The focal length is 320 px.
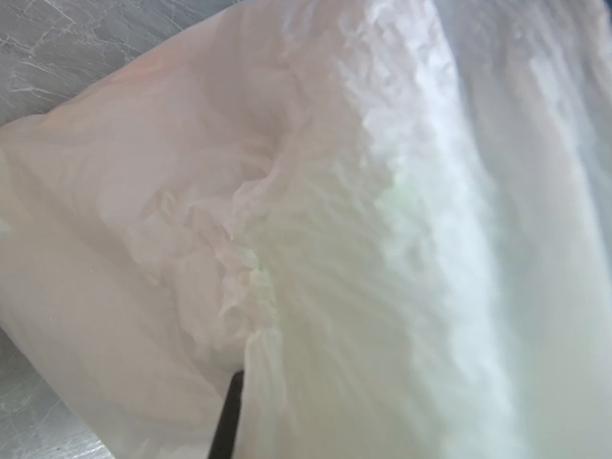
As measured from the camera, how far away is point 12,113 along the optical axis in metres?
0.203

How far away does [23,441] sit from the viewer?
186mm

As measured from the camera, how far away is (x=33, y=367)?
19.3cm

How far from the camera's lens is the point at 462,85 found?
6.2cm

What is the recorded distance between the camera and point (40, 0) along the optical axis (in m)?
0.223

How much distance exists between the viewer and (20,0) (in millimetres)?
215
